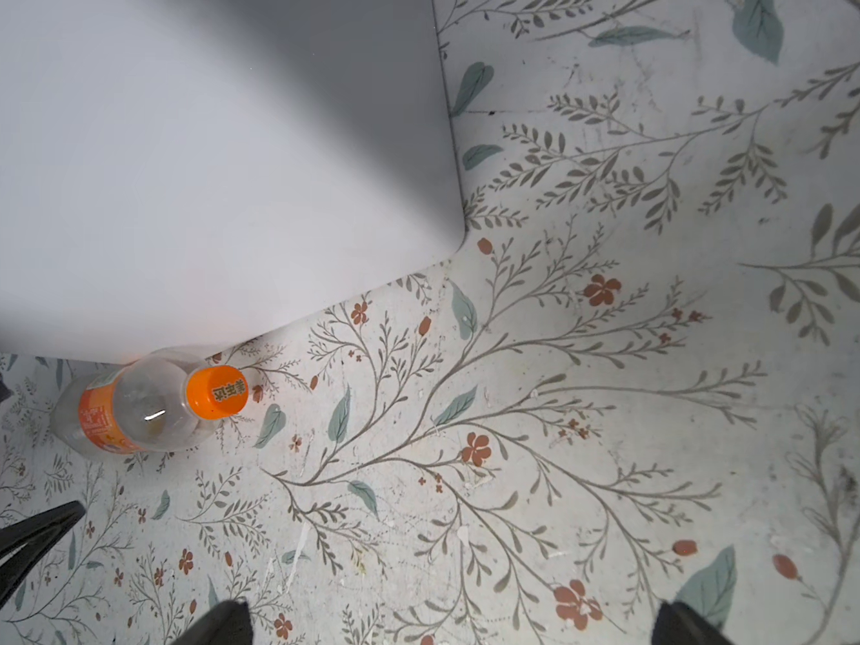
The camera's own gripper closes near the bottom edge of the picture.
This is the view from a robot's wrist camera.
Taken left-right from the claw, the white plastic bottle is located 18.4 centimeters left.
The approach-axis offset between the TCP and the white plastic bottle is 17.7 centimeters.
